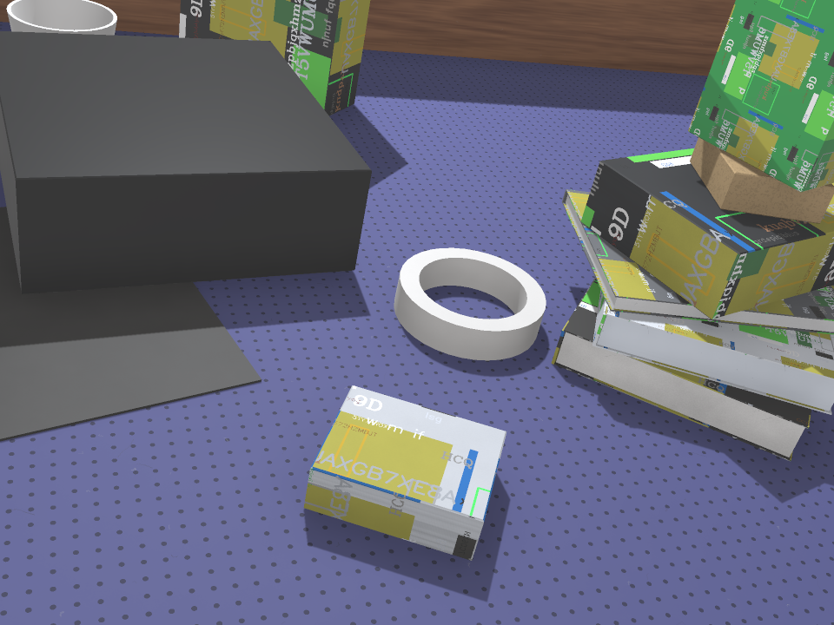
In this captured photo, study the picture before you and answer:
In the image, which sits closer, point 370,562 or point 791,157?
point 370,562

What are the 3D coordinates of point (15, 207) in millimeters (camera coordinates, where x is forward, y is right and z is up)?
(574, -242, 63)

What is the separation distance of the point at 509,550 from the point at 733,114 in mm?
320

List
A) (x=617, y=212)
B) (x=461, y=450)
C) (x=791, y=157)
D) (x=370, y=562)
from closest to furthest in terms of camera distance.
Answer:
(x=370, y=562)
(x=461, y=450)
(x=791, y=157)
(x=617, y=212)

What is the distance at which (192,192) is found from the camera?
59.8 centimetres

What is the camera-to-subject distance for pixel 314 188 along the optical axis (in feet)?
2.08

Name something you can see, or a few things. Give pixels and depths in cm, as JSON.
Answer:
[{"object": "box", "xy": [169, 163], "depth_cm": 59.7}]

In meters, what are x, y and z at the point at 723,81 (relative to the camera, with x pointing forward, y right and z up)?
(0.615, 0.198, 0.149)

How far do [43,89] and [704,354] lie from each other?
474mm

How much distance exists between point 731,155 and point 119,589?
451mm

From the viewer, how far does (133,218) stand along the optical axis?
59.2 centimetres

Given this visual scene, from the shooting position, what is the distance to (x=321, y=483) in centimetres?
47.8

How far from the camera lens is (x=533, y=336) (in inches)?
25.45

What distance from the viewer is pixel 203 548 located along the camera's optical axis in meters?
0.46

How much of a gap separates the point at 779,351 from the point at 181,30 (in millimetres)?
646

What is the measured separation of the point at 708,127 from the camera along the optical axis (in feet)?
2.07

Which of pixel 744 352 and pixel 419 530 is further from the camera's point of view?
pixel 744 352

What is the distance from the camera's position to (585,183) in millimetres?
892
